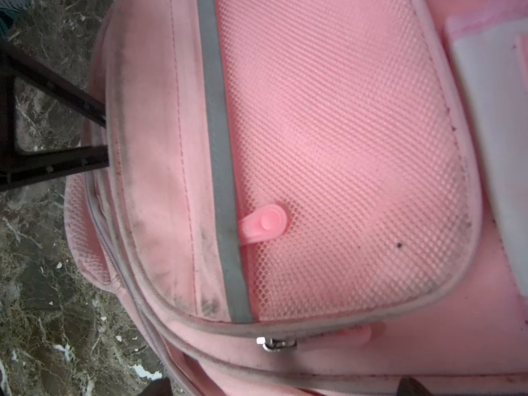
Which horizontal direction in the frame leads the grey reflective strip near [226, 221] to the bag near [310, 251]? right
I need the gripper to get closer to the bag near [310, 251]. In the image, should it go down or up? up
Quick question: up or down in the image to get the gripper closer to the grey reflective strip near [226, 221]? up
